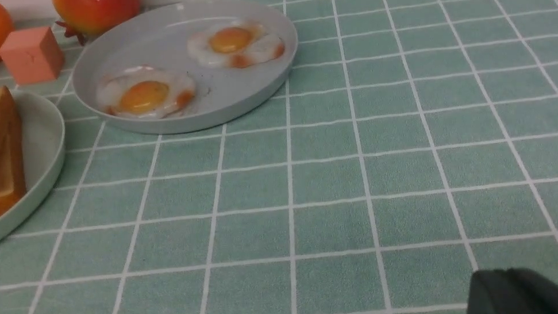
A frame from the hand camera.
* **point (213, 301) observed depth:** 28 centimeters
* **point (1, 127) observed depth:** 37 centimeters
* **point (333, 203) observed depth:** 32 centimeters
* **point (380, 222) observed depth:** 30 centimeters
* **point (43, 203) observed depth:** 35 centimeters
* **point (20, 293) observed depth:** 30 centimeters
